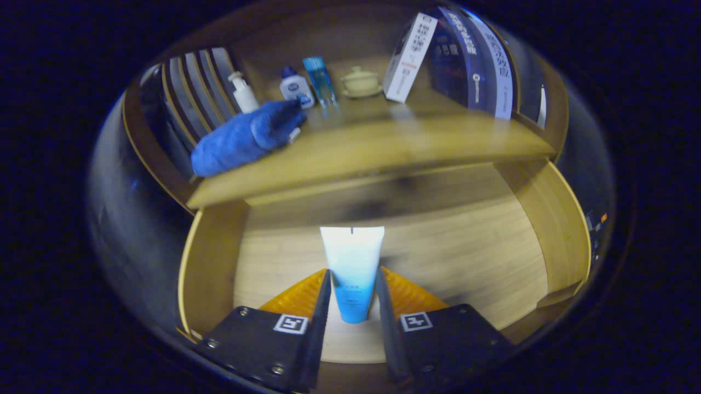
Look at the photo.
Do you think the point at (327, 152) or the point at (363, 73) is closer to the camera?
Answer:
the point at (327, 152)
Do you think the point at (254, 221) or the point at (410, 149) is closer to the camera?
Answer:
the point at (410, 149)
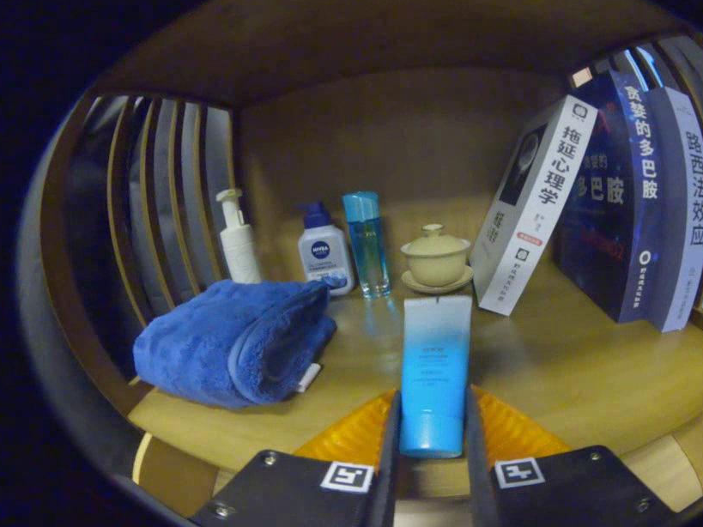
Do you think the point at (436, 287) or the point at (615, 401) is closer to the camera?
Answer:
the point at (615, 401)
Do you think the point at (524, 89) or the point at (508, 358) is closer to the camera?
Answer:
the point at (508, 358)
